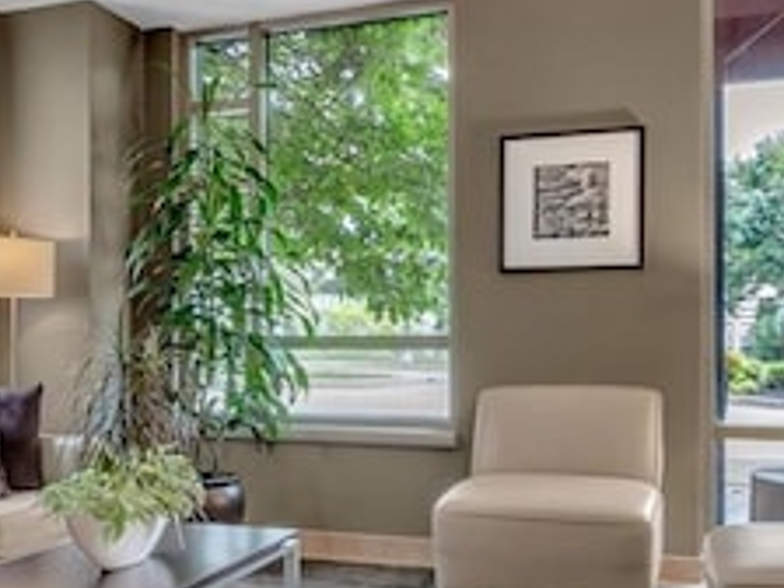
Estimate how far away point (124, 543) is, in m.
2.793
